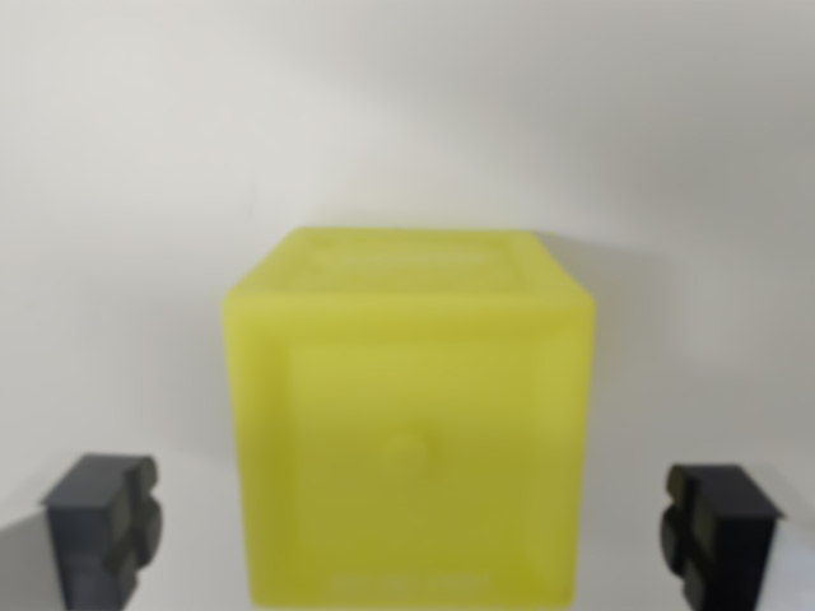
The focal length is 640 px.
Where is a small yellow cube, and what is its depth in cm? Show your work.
Position in the image: (411, 365)
Opposite edges: (235, 416), (585, 418)
Apparent size = √((585 - 235)² + (418 - 416)²) = 350 px
True size ≈ 5.4 cm
Distance = focal length × true size / apparent size = 640 × 5.4 / 350 = 9.9 cm
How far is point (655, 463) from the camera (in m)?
0.16
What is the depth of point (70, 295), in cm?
14.8
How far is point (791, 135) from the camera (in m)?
0.14
